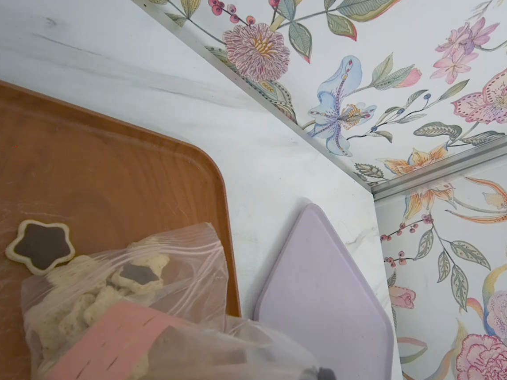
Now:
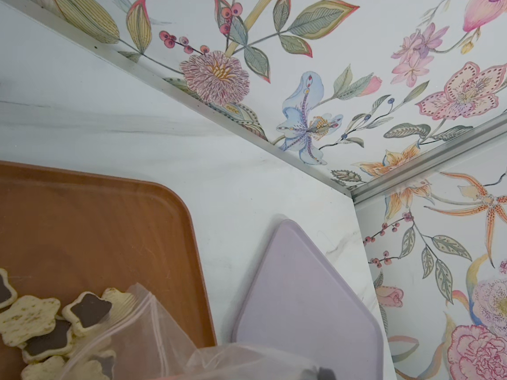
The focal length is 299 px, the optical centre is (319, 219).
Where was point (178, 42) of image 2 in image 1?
[225, 10]
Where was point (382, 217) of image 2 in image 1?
[401, 217]
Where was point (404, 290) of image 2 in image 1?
[416, 292]
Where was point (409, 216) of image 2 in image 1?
[429, 218]
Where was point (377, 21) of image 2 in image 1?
[428, 9]
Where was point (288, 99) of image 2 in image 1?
[325, 83]
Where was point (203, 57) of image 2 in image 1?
[247, 28]
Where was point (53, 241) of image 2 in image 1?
[95, 187]
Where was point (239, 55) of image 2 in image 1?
[283, 31]
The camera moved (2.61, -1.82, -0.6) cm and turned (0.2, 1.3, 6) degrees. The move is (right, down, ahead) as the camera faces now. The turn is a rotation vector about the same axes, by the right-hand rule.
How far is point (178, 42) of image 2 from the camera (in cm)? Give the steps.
In image 1: (225, 10)
Lens distortion: small, but non-square pixels can throw off triangulation
Depth ≈ 34.6 cm
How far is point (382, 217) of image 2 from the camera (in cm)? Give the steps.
In image 1: (401, 217)
Lens distortion: small
With the camera's turn undone = (401, 217) rotated by (-0.2, -1.3, -6) degrees = (393, 210)
Shift in x = 393 - 382 = 11 px
Pixels from centre = 393 - 319 = 74 px
Depth = (focal length · move right - pixels from centre · move ahead) / shift = (299 · 2.61 - 74 · (-0.6)) / 11 = (780.39 - (-44.4)) / 11 = 824.79 / 11 = 75.0 cm
